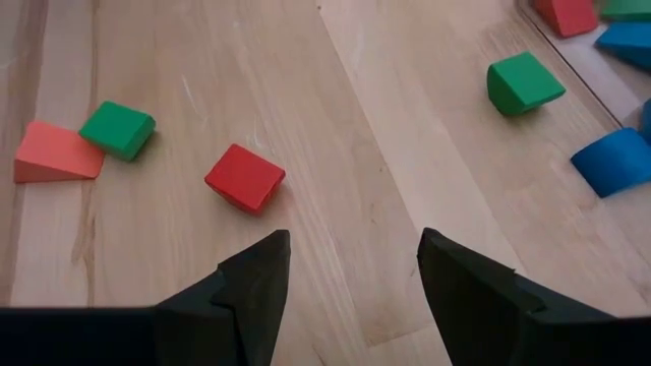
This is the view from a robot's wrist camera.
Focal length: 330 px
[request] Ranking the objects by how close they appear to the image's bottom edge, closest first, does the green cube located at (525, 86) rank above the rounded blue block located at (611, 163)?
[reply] no
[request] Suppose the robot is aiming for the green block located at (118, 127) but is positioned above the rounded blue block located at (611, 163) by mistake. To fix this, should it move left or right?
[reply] left
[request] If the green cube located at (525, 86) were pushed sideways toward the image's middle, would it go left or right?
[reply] left
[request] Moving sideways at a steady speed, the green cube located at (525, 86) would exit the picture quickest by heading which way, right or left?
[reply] right
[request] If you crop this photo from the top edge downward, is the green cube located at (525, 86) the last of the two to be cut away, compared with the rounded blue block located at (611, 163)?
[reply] no
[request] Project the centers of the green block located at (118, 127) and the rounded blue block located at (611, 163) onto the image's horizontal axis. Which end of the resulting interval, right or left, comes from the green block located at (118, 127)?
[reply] left
